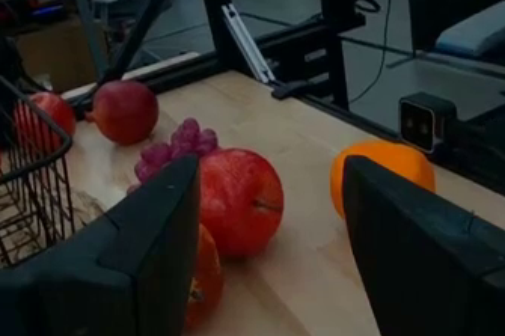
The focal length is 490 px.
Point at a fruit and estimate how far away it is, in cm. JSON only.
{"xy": [240, 214], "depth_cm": 35.4}
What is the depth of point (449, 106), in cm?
43.8
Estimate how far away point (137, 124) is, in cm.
61.2
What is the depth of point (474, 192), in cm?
40.3
